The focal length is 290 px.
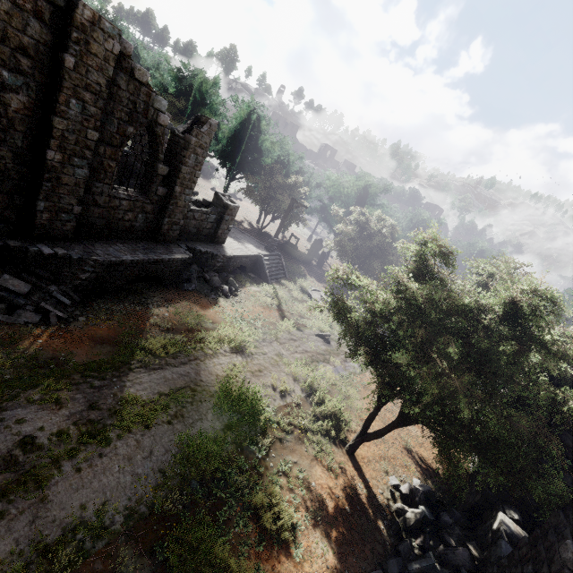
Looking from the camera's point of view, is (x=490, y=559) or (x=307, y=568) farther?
(x=490, y=559)

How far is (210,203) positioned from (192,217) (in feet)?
9.09

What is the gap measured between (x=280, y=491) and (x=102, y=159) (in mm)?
12205

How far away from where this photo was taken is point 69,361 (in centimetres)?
774

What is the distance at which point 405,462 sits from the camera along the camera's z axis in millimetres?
10945

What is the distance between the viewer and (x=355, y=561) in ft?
22.2

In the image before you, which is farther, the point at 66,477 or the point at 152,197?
the point at 152,197

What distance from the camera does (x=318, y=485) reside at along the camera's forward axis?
8164mm

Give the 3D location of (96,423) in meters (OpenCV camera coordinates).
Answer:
(-4.38, 3.16, 6.59)

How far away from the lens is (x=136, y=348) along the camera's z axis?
9391 mm

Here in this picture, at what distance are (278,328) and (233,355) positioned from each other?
4743 mm

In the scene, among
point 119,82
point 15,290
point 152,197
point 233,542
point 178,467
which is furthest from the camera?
point 152,197

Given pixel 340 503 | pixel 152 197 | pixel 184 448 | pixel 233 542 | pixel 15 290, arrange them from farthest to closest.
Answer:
pixel 152 197 > pixel 15 290 > pixel 340 503 > pixel 184 448 > pixel 233 542

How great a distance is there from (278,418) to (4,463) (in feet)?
22.4

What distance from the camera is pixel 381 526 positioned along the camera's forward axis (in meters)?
7.95

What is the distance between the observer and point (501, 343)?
6.36 m

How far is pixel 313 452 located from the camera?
9.18 meters

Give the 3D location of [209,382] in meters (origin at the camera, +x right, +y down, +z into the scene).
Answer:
(-2.61, 3.24, 9.64)

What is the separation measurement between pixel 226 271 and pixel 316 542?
14.6 meters

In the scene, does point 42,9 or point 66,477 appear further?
point 42,9

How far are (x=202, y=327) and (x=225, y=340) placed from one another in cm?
121

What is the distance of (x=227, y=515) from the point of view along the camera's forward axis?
6289 mm

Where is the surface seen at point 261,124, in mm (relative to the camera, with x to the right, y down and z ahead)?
(-2954, -19390, 34375)
